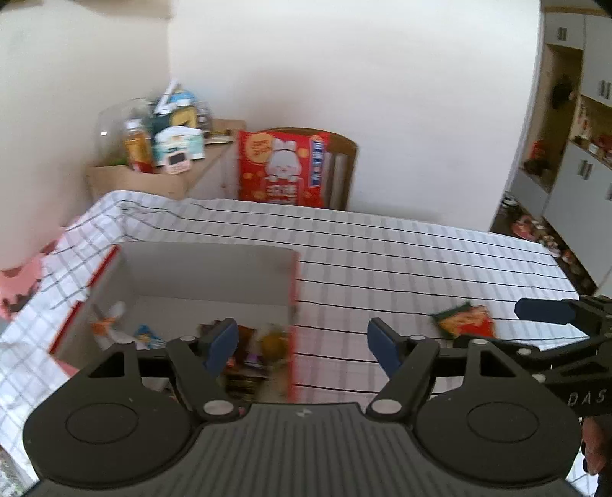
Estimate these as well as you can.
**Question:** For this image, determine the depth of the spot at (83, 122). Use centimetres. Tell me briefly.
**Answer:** The spot at (83, 122) sits about 56.4 centimetres away.

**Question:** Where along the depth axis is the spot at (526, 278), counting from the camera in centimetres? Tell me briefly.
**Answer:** 48.8 centimetres.

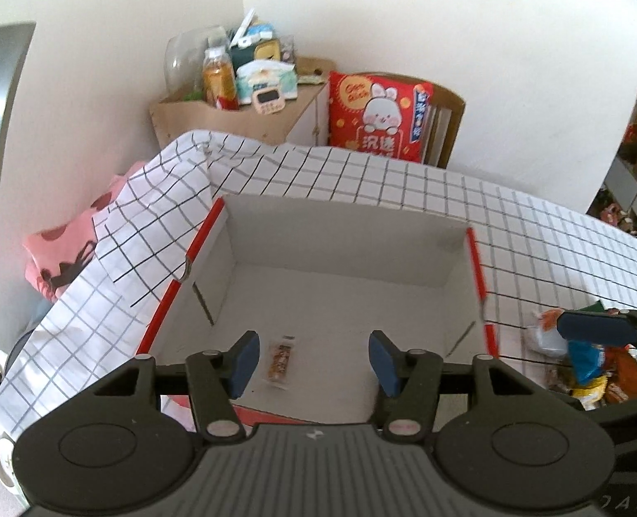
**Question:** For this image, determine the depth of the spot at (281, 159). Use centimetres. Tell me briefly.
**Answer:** The spot at (281, 159) sits about 54.9 centimetres away.

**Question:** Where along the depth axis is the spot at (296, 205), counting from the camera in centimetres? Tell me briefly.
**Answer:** 32.1 centimetres.

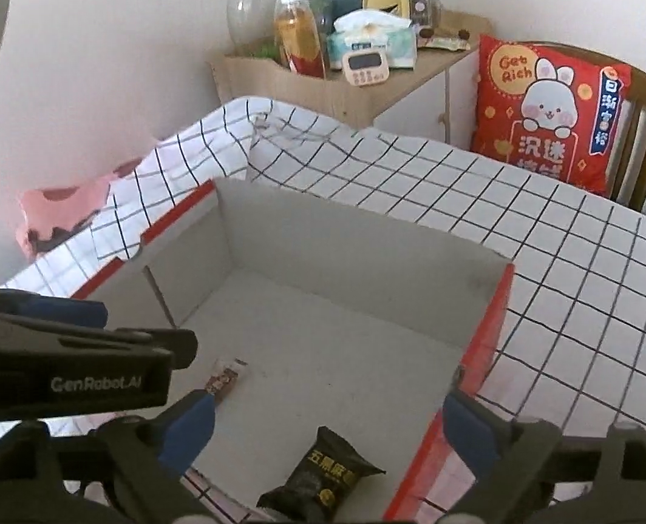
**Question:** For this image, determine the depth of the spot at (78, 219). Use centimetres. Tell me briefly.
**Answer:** The spot at (78, 219) sits about 58.4 centimetres away.

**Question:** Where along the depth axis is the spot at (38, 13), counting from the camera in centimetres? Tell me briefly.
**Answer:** 49.0 centimetres.

